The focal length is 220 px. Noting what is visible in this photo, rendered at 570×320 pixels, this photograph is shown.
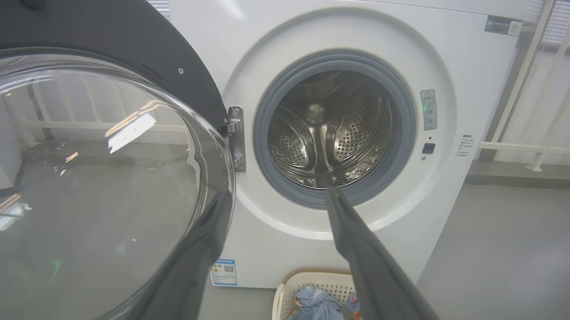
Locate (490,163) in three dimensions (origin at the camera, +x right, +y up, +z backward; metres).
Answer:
(1.300, -0.054, -1.334)

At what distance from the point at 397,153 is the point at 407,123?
65mm

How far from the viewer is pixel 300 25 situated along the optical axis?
1.175 feet

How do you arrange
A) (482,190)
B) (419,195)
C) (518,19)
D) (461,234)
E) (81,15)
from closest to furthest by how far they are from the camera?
(81,15) < (518,19) < (419,195) < (461,234) < (482,190)

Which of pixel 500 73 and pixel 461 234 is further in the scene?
pixel 461 234

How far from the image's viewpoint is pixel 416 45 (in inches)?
14.33

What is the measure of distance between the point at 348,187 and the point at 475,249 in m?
0.701

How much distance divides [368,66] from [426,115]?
15.2 cm

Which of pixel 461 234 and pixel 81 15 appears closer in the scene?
pixel 81 15

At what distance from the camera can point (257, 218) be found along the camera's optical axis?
50.3 centimetres

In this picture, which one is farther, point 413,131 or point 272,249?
point 272,249

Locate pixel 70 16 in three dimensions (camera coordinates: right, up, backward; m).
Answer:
(-0.170, 0.111, -0.165)

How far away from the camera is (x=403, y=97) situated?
402 millimetres

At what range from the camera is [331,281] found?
1.786 feet

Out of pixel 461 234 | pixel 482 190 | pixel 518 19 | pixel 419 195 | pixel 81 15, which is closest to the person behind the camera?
pixel 81 15

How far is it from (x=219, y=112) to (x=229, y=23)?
5.61 inches

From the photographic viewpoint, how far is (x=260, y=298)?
59.8 centimetres

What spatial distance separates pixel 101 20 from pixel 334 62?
12.54 inches

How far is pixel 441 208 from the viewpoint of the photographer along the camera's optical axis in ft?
1.585

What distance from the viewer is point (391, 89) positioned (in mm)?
395

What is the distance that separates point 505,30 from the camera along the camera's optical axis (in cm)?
33.7

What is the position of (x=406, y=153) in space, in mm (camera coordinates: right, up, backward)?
(253, 2, -448)

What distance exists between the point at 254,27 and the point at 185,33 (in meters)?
0.111
